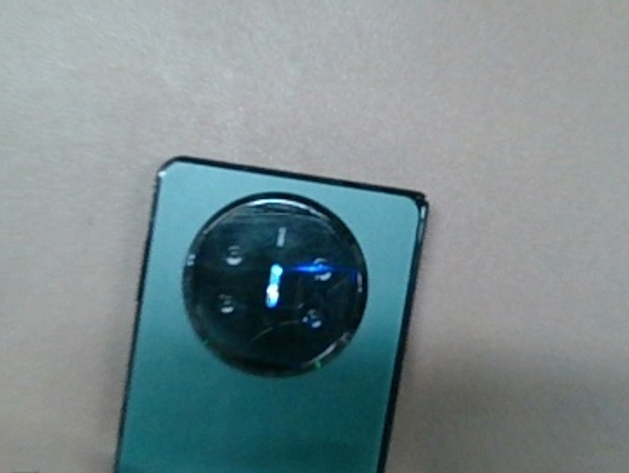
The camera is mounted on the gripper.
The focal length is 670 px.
Could you estimate how far the dark green phone @ column 259, row 440 is from the camera?
A: 10 centimeters B: 30 centimeters C: 17 centimeters

C

What depth does the camera see the point at column 470, row 7 at?
A: 11 centimeters B: 6 centimeters C: 32 centimeters D: 19 centimeters

D

Give me the depth of the point at column 262, row 96.
A: 12 centimeters B: 7 centimeters C: 19 centimeters

C

What depth would a depth sensor at the camera report for the point at column 94, row 392?
A: 19 centimeters B: 34 centimeters

A

quick q: the point at column 253, row 73 under 10 centimeters from the cam?
A: Yes B: No

B

What's the distance from my viewpoint to the point at column 581, row 96?
A: 65 centimeters B: 28 centimeters C: 19 centimeters D: 43 centimeters

C

